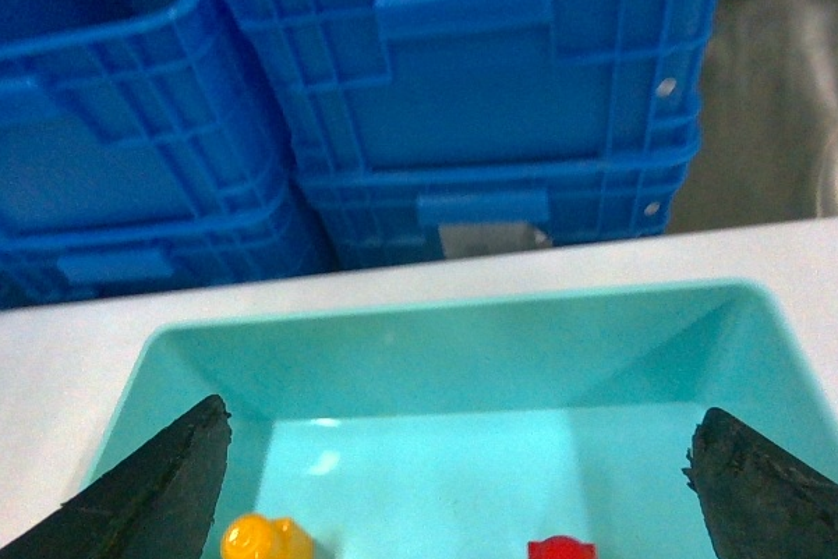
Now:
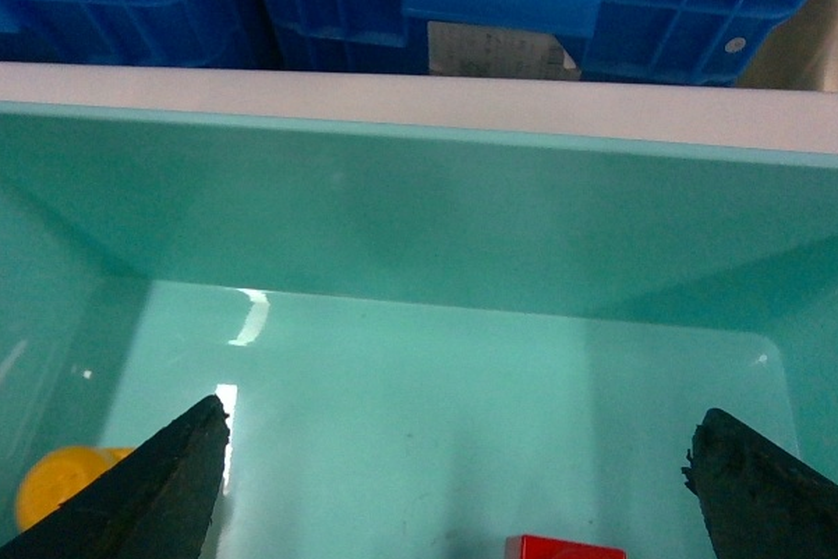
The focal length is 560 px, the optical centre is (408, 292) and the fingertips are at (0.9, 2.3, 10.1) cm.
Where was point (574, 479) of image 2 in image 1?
[571, 518]
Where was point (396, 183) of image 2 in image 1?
[425, 337]
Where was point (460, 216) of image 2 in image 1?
[469, 352]
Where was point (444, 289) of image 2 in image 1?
[468, 401]
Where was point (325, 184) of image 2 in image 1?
[380, 344]
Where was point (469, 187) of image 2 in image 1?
[469, 333]
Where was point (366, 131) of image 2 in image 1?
[402, 311]
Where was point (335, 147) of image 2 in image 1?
[382, 320]
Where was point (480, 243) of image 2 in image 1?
[485, 366]
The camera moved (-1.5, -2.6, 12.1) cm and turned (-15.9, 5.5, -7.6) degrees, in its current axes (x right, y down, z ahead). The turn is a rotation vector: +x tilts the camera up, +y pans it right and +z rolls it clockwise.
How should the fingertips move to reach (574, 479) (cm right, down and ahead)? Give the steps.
In image 1: (571, 518)
Lens distortion: small
Corrected for the turn = (571, 518) rotated by (15.9, -5.5, 7.6) degrees = (486, 363)
Parallax in y = 363 - 479 = -116 px
Pixels from centre = 363 - 292 = 71 px
Depth = (focal length * move down - pixels from centre * move ahead) / parallax = (560 * (-2.6) - 71 * 12.1) / (-116) = (-1456 - 859.1) / (-116) = -2315.1 / (-116) = 20.0 cm
Right of the camera = (x - centre x) * depth / focal length = (574 - 408) * 20.0 / 560 = 5.9 cm
Down from the camera = (y - centre y) * depth / focal length = (479 - 292) * 20.0 / 560 = 6.7 cm
From the fingertips = (right, down, depth) - fingertips = (5.9, 6.7, 20.0) - (0.9, 2.3, 10.1) = (5.0, 4.4, 9.9) cm
Between the fingers? no
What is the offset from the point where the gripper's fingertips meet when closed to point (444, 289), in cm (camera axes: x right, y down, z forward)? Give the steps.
In image 1: (468, 401)
Lens distortion: small
Corrected for the turn = (468, 401) rotated by (15.9, -5.5, 7.6) degrees = (409, 248)
Parallax in y = 248 - 289 = -41 px
Pixels from centre = 248 - 292 = -44 px
Depth = (focal length * move down - pixels from centre * move ahead) / parallax = (560 * (-2.6) - (-44) * 12.1) / (-41) = (-1456 - (-532.4)) / (-41) = -923.6 / (-41) = 22.5 cm
Right of the camera = (x - centre x) * depth / focal length = (444 - 408) * 22.5 / 560 = 1.4 cm
Down from the camera = (y - centre y) * depth / focal length = (289 - 292) * 22.5 / 560 = -0.1 cm
From the fingertips = (right, down, depth) - fingertips = (1.4, -0.1, 22.5) - (0.9, 2.3, 10.1) = (0.5, -2.4, 12.4) cm
Between the fingers? no
